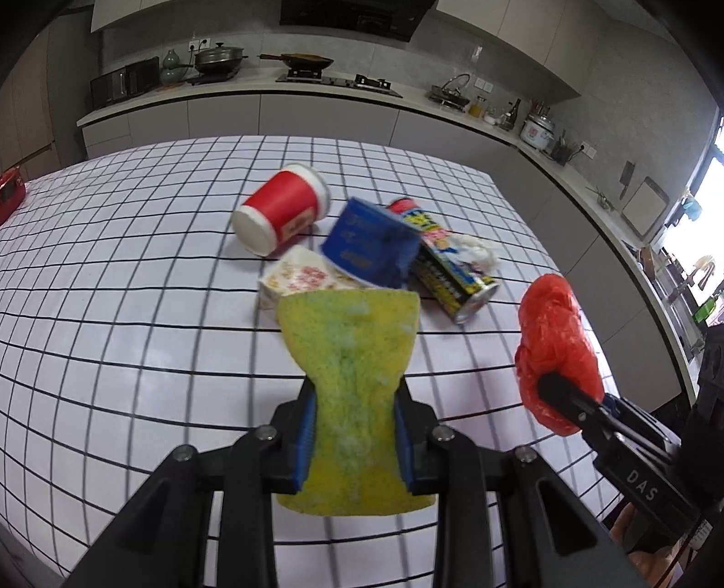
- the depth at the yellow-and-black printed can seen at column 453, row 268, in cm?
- approximately 22.8 cm
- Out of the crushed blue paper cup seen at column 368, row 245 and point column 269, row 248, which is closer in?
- the crushed blue paper cup seen at column 368, row 245
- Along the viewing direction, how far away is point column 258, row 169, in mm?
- approximately 358 mm
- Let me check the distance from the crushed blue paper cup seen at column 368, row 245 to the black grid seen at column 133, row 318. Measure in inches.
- approximately 8.1 in
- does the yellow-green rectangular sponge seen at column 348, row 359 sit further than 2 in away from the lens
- yes
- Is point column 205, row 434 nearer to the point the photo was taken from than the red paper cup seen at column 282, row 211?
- yes
